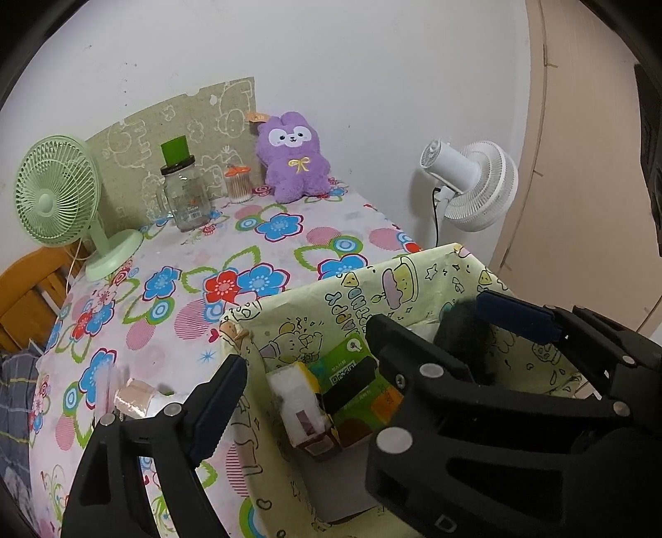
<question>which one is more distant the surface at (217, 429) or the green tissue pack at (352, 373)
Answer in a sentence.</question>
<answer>Checking the surface at (217, 429) against the green tissue pack at (352, 373), the farther from the camera turns out to be the green tissue pack at (352, 373).</answer>
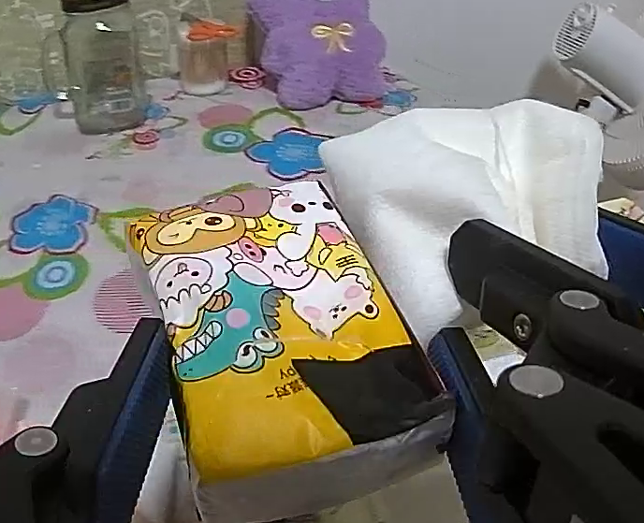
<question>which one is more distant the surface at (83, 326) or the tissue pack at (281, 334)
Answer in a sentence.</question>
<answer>Checking the surface at (83, 326) against the tissue pack at (281, 334), the farther from the camera turns out to be the surface at (83, 326).</answer>
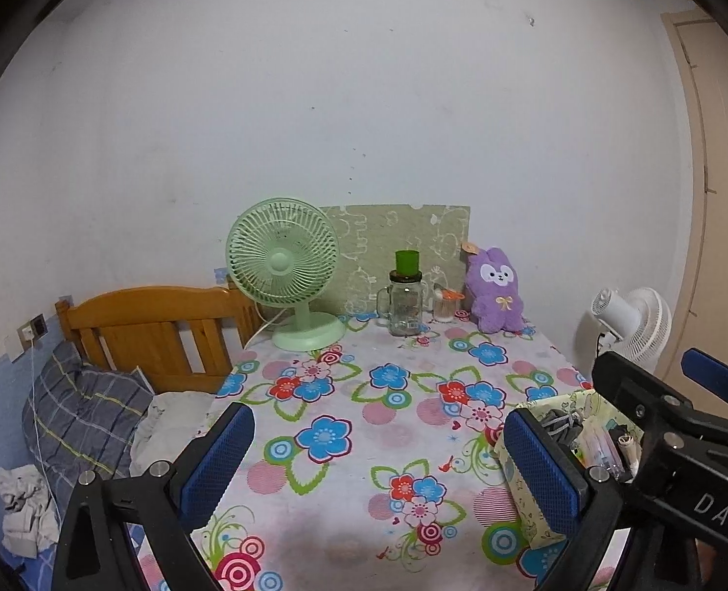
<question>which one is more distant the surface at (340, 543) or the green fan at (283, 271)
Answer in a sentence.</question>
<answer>Checking the surface at (340, 543) against the green fan at (283, 271), the farther from the camera turns out to be the green fan at (283, 271).</answer>
